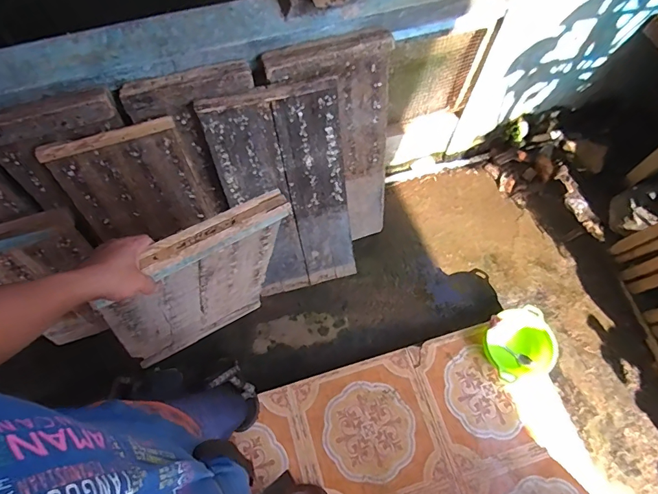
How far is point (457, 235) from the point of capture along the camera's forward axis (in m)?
1.637

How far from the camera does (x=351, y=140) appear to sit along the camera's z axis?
123.2 centimetres

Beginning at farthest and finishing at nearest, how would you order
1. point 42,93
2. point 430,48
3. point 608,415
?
point 608,415, point 430,48, point 42,93

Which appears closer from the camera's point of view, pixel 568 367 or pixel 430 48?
pixel 430 48

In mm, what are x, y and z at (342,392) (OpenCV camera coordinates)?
(45, 466, 1341)

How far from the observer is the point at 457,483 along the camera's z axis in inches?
48.16

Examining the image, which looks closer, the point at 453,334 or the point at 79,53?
the point at 79,53

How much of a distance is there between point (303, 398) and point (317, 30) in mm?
1057

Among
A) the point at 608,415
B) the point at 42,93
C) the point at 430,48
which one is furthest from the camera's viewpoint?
the point at 608,415

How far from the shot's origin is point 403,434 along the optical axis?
50.85 inches

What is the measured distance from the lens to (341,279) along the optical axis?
1.547m

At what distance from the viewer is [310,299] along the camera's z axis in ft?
5.020

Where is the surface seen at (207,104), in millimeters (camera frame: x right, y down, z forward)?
(-283, -331, 976)

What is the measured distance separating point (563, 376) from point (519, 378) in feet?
0.706

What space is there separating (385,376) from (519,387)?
0.420 m

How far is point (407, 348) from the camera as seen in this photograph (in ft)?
4.636

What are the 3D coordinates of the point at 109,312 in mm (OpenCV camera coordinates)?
(-363, 109, 692)

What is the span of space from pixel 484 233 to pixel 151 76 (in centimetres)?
127.1

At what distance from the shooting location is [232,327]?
4.812 feet

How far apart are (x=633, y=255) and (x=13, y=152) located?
1861 mm

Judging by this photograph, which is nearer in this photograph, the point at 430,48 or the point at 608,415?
the point at 430,48

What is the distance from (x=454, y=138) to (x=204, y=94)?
1.039m

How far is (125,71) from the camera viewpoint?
3.115 feet
